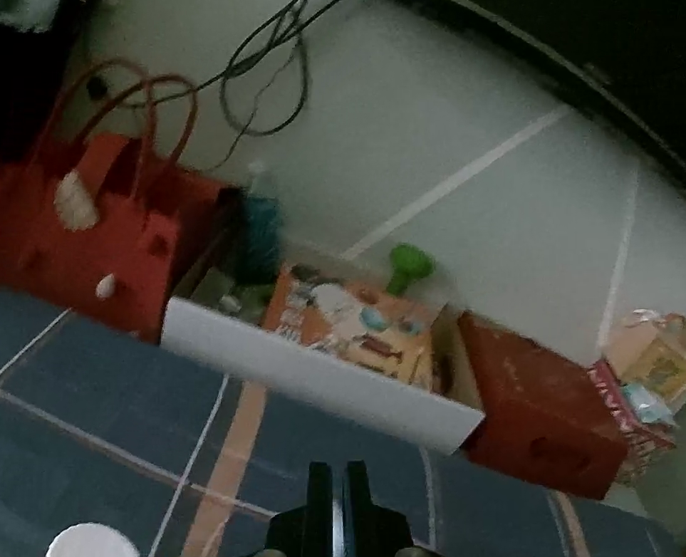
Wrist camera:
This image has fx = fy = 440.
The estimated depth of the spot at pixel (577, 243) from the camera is 74.2 cm.
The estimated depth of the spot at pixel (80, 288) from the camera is 46.3 cm.
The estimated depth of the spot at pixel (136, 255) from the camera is 44.9 cm.
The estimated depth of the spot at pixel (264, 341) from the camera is 47.3 cm.
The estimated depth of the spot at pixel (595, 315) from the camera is 79.9 cm.
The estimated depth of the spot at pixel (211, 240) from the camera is 61.0 cm.
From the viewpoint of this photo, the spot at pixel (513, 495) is 45.9 cm away.
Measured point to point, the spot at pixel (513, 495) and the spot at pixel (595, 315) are 50.1 cm apart.
